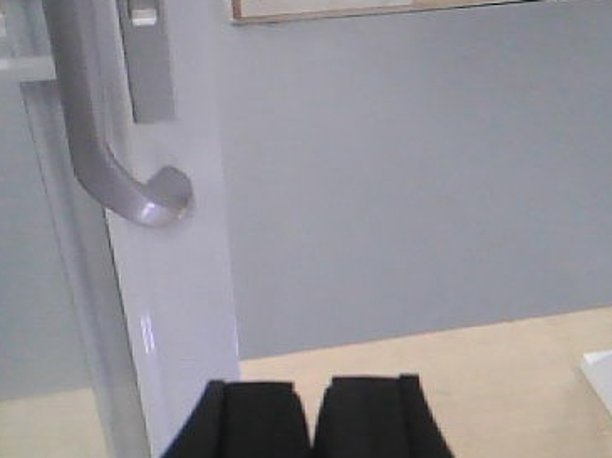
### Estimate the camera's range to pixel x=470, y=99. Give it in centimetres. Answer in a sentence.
The camera sees pixel x=470, y=99 at a depth of 220.3 cm.

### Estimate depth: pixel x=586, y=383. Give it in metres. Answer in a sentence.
The estimated depth of pixel x=586, y=383 from the camera is 1.304 m.

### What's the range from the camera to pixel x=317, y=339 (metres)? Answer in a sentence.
The distance from the camera to pixel x=317, y=339 is 1.470 m.

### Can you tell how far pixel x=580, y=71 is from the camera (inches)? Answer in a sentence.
The z-distance from the camera to pixel x=580, y=71 is 91.4 in.

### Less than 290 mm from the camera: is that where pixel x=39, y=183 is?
no

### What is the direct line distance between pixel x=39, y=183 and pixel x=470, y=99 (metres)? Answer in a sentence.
Measured point to point, pixel x=39, y=183 and pixel x=470, y=99 are 1.835 m apart.

